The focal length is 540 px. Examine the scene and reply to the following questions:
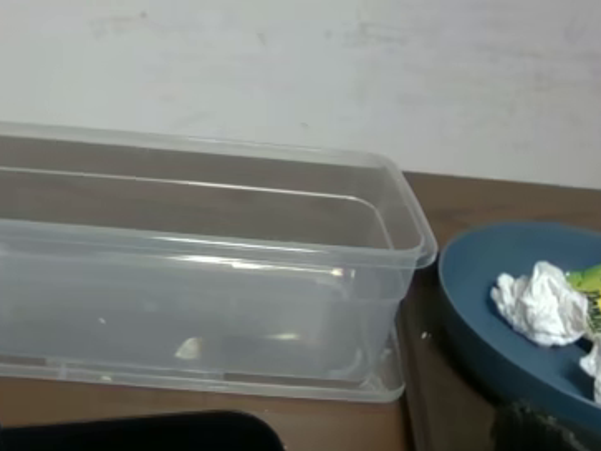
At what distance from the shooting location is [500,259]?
0.426 meters

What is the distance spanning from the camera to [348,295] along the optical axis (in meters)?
0.285

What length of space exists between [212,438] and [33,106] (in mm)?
493

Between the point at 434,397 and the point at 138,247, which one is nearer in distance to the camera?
the point at 138,247

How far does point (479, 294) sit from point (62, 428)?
0.301 m

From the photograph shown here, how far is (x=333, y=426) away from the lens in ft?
0.974

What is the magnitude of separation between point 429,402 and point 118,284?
7.56 inches

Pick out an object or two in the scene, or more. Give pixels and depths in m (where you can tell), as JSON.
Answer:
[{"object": "plate", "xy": [507, 362], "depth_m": 0.295}, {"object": "clear tub", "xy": [126, 256]}]

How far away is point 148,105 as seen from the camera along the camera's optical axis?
591 mm

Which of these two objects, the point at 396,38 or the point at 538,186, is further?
the point at 538,186

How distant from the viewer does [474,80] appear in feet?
1.925

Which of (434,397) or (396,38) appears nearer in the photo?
(434,397)

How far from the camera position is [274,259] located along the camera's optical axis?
0.265 metres

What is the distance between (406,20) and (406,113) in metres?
0.096

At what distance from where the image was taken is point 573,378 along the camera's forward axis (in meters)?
0.355

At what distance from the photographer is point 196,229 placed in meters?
0.400

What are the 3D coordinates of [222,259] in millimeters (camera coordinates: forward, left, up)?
(266, 39, -17)

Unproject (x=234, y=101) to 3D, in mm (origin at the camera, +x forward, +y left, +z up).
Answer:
(592, 74, 135)
